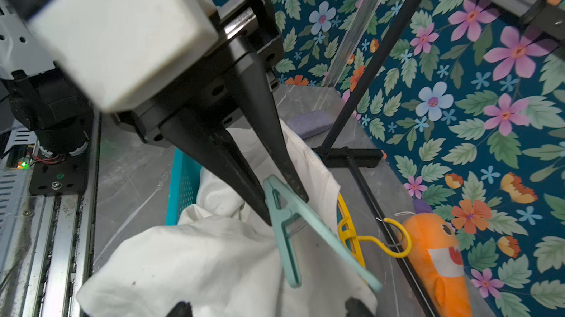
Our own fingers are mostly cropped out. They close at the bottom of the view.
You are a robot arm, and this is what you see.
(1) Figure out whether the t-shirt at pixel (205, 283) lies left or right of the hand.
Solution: Left
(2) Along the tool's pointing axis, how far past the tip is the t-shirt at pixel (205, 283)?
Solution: Approx. 9.2 centimeters
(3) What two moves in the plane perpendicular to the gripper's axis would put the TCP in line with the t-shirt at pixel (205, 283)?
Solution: Left 5.3 centimeters and down 9.1 centimeters
